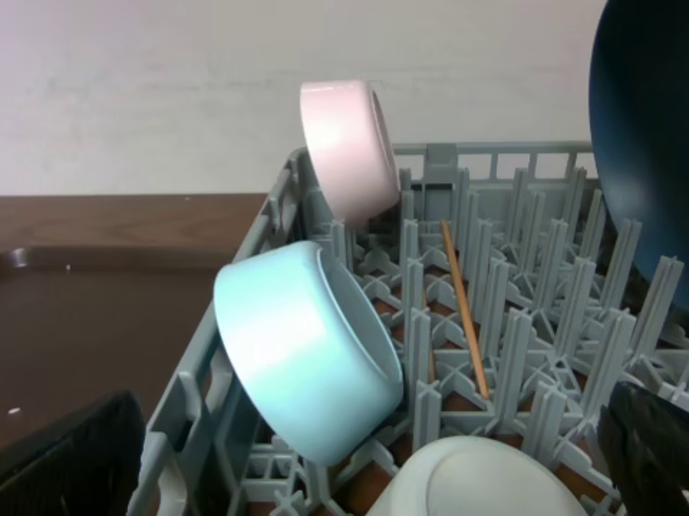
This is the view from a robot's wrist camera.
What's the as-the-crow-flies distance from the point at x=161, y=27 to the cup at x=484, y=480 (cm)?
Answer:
About 58.2 centimetres
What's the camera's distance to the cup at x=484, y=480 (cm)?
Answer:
About 12.2 centimetres
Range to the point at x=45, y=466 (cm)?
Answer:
About 6.7 centimetres
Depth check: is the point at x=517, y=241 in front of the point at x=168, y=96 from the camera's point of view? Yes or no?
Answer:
Yes
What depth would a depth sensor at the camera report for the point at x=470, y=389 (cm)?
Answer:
About 29.8 centimetres
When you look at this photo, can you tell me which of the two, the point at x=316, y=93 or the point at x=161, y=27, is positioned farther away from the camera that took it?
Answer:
The point at x=161, y=27
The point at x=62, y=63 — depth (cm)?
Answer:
About 57.0 centimetres
